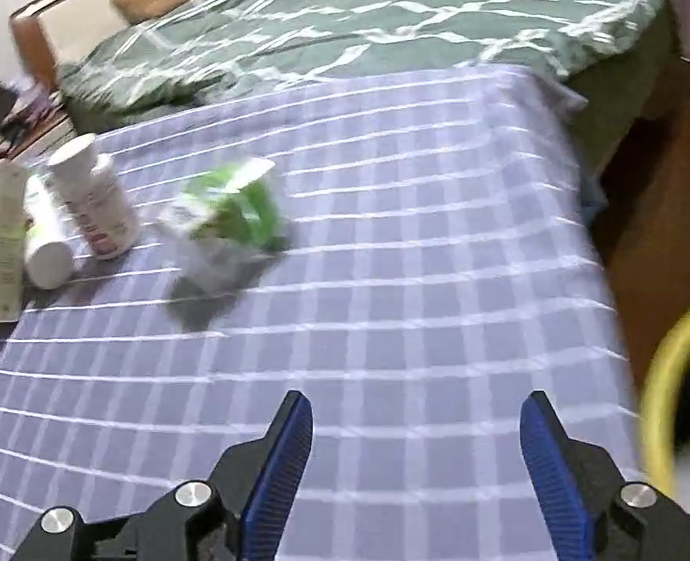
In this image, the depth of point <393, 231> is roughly 10.7 inches.
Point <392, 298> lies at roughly 9.3 inches from the camera.
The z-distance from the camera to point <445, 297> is 9.0 inches.
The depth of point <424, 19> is 44.0 inches.
